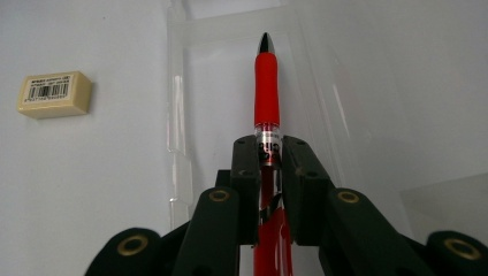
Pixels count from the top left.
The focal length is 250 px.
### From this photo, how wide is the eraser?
2.4 centimeters

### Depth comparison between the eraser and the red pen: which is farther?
The eraser

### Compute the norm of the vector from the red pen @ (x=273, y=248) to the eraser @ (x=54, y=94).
13.9 centimeters

